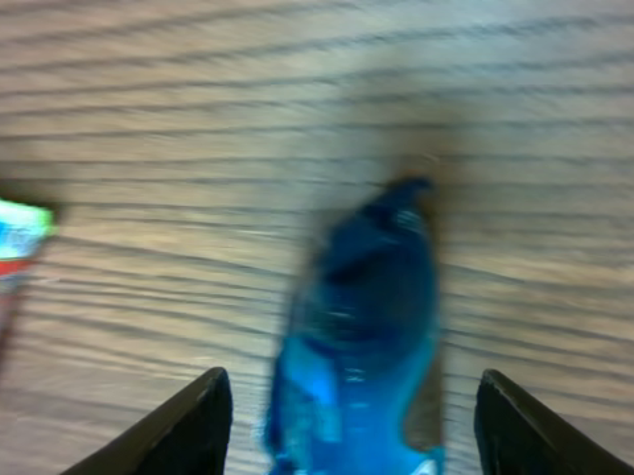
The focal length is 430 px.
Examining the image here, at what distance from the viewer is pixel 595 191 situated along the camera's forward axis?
11.6cm

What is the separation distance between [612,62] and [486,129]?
0.119ft

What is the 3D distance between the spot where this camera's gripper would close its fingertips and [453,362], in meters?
0.058

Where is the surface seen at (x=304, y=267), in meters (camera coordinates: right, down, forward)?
(-0.004, 0.010, 0.141)

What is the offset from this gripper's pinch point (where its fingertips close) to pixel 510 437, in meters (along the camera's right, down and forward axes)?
(0.026, 0.000, -0.023)

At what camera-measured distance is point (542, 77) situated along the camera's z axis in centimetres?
11.2

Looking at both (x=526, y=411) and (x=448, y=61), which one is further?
(x=448, y=61)

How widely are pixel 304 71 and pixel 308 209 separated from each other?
0.041 metres

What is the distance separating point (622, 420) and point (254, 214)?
137 mm

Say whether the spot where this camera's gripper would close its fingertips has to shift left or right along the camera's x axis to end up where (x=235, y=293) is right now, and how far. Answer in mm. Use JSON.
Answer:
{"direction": "left", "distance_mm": 35}

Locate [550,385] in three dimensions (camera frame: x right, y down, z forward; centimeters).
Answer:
(7.6, 4.8, 13.3)

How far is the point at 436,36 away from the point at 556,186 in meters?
0.055

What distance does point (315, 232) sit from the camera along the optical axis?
13.7 cm

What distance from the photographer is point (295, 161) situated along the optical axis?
0.436 ft

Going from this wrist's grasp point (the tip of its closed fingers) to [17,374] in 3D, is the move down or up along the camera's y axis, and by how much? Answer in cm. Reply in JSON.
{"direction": "down", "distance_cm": 1.9}

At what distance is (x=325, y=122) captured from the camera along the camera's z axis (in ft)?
0.420

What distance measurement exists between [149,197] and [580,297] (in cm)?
14.1

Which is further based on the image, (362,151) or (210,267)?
(210,267)

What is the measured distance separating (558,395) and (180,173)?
0.467 ft

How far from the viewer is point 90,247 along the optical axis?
156 millimetres

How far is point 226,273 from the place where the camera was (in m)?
0.147

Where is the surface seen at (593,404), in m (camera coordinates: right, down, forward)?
(0.090, 0.054, 0.131)

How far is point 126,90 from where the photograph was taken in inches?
5.47

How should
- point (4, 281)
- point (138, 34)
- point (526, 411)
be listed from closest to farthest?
1. point (526, 411)
2. point (138, 34)
3. point (4, 281)

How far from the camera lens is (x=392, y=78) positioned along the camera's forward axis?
0.121 metres

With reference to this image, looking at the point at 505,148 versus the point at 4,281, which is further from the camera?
the point at 4,281

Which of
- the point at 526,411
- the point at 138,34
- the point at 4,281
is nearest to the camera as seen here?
the point at 526,411
